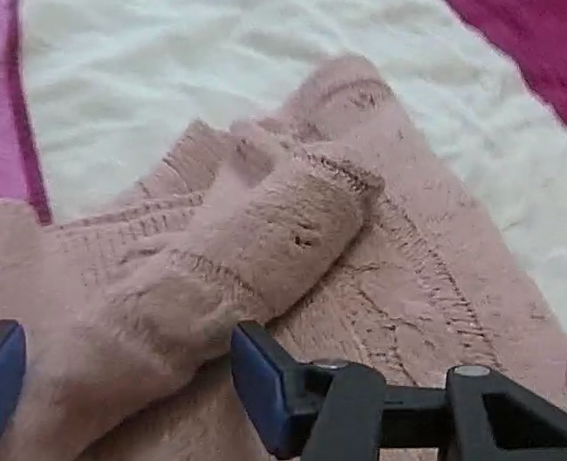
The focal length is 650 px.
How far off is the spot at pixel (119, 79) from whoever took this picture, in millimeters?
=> ~346 millimeters
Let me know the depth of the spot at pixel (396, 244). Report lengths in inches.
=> ~8.2 inches
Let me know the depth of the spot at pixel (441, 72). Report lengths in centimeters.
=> ~37.3 centimeters
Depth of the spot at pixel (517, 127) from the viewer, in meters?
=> ~0.342 meters
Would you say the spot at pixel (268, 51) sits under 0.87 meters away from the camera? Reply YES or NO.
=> YES
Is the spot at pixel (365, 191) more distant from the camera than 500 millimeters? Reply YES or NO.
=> NO
